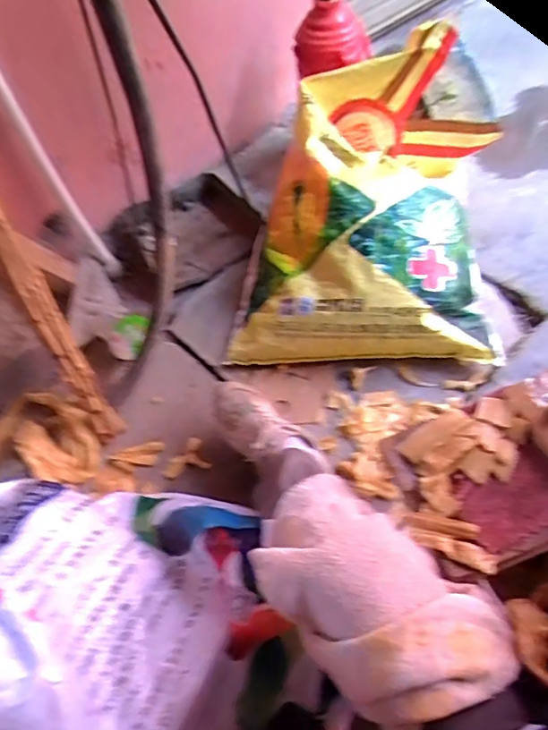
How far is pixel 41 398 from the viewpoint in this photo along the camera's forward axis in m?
1.01

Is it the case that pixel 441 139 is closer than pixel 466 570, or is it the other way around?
pixel 466 570

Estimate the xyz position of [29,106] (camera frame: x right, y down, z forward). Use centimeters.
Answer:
(-47.4, -50.1, 101.7)

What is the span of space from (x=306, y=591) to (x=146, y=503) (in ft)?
1.60

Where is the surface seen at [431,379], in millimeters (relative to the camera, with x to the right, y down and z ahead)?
(296, 28, 991)

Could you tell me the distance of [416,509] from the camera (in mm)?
531

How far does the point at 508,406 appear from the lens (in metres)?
0.57

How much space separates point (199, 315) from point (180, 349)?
87 millimetres

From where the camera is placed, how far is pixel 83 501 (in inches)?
31.00

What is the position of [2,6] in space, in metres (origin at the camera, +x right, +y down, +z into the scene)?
(-0.443, -0.584, 0.857)

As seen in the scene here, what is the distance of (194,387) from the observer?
40.79 inches

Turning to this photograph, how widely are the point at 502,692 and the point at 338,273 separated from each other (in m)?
0.68

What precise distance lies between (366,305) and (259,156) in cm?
62.8

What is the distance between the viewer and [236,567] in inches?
27.19

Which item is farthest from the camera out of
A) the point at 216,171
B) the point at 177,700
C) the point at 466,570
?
the point at 216,171

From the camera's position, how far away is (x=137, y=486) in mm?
891

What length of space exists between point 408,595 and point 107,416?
661 millimetres

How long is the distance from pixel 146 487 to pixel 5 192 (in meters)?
0.67

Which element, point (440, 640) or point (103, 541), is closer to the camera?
point (440, 640)

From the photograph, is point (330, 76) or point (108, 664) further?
point (330, 76)

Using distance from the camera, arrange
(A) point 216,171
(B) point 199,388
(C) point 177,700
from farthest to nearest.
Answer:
(A) point 216,171
(B) point 199,388
(C) point 177,700

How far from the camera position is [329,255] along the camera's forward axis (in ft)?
3.14

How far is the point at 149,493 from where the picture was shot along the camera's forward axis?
889 millimetres
